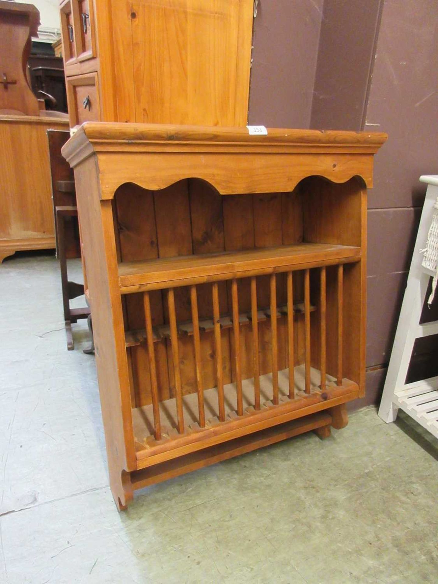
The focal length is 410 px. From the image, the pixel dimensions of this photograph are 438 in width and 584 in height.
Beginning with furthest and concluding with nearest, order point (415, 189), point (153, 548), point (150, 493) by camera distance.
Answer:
1. point (415, 189)
2. point (150, 493)
3. point (153, 548)

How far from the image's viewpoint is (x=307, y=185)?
142 cm

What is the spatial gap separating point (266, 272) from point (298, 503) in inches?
26.7

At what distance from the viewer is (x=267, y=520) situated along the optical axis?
1.13 meters

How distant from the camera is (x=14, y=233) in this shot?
3889mm

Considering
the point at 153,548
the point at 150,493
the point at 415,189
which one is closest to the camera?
the point at 153,548

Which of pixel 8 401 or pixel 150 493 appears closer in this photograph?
pixel 150 493

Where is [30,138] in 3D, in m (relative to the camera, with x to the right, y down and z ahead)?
(-1.70, -1.39, 3.69)

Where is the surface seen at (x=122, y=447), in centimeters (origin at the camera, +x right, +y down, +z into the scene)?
(-24, 39, 103)

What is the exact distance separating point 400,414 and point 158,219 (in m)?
1.21

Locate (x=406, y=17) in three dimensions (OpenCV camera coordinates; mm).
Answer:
(587, -858, 1279)

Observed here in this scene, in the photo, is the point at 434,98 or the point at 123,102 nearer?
the point at 123,102

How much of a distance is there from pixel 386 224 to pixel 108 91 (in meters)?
1.03

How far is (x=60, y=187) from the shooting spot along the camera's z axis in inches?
88.7

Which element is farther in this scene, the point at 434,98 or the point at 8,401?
the point at 8,401

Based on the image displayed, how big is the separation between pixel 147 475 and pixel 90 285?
0.57 metres

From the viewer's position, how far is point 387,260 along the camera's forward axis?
1.54 meters

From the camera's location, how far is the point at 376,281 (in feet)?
5.05

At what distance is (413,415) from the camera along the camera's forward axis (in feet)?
4.76

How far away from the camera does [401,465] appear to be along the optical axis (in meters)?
1.34

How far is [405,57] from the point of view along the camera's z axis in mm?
1324

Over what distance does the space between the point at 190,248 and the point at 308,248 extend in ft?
1.23

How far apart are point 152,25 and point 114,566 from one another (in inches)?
55.7
